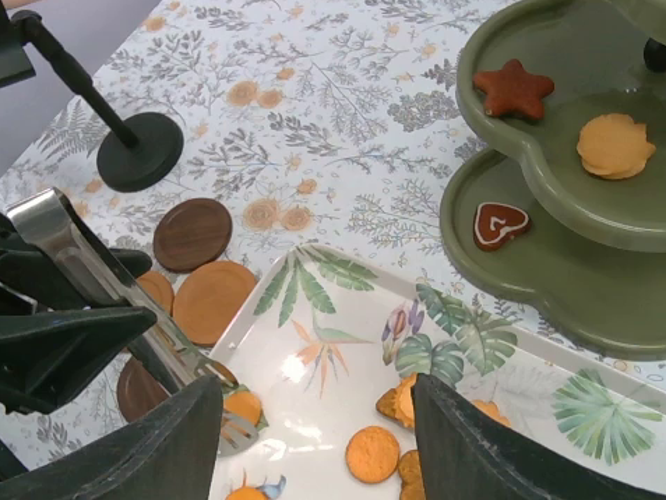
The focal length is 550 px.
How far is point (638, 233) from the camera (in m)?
0.301
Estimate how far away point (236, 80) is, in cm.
66.2
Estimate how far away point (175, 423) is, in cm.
10.5
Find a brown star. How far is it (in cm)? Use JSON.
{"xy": [514, 92], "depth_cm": 34.6}
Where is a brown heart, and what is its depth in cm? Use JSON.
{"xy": [499, 222], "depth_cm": 47.5}
